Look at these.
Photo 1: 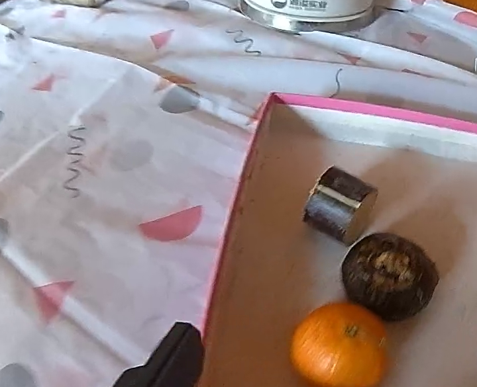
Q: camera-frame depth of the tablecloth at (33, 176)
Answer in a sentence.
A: The camera is separated from the tablecloth at (33, 176) by 26.9 cm.
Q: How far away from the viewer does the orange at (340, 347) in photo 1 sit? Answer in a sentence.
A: The distance between the camera and the orange at (340, 347) in photo 1 comes out to 14.7 cm.
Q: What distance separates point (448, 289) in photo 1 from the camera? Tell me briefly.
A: Point (448, 289) in photo 1 is at a depth of 19.6 cm.
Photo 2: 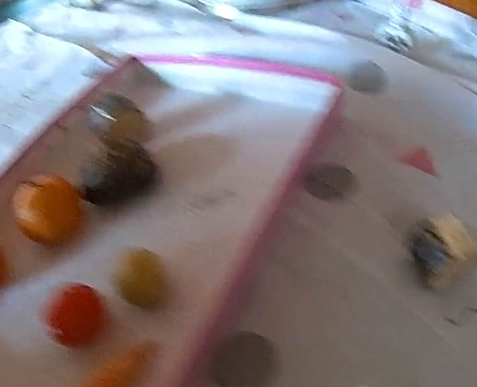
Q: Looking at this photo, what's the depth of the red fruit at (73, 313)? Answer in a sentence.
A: The red fruit at (73, 313) is at a depth of 17.8 cm.
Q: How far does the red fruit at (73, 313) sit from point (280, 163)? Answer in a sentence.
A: Taking depth into account, point (280, 163) and the red fruit at (73, 313) are 15.1 cm apart.
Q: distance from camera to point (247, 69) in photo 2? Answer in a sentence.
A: Looking through the camera, point (247, 69) in photo 2 is about 31.0 cm away.
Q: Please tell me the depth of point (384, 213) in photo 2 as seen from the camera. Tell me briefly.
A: The scene depth at point (384, 213) in photo 2 is 23.0 cm.
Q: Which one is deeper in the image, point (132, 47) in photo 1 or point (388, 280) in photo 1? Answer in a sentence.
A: Of point (388, 280) in photo 1 and point (132, 47) in photo 1, the camera is farther from point (132, 47) in photo 1.
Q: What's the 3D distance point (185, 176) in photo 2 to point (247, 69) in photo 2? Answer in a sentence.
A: The direct distance between point (185, 176) in photo 2 and point (247, 69) in photo 2 works out to 10.4 cm.
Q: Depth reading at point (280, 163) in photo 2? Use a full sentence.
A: The distance between the camera and point (280, 163) in photo 2 comes out to 26.0 cm.
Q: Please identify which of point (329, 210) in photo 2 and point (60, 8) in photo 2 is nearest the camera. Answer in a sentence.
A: Comparing how far point (329, 210) in photo 2 and point (60, 8) in photo 2 are from the camera, the nearer is point (329, 210) in photo 2.
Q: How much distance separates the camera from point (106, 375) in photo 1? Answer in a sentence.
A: The distance from the camera to point (106, 375) in photo 1 is 17.7 cm.
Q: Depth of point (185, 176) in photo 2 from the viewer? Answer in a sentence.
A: Along the camera's viewing axis, point (185, 176) in photo 2 is 26.4 cm out.
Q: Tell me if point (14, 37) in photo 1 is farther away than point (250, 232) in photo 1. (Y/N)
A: Y
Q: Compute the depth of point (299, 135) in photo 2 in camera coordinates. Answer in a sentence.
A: In camera coordinates, point (299, 135) in photo 2 has a depth of 27.8 cm.
